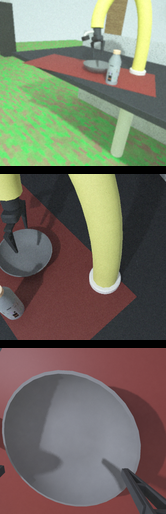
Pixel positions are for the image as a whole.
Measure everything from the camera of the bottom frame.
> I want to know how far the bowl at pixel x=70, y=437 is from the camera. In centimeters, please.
17 centimeters
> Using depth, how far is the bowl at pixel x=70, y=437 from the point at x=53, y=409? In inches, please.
2 inches
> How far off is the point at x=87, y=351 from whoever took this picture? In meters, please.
0.14 meters
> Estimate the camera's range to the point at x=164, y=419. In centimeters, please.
14 centimeters
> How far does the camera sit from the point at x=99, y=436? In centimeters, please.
16 centimeters
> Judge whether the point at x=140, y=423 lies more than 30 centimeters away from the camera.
no
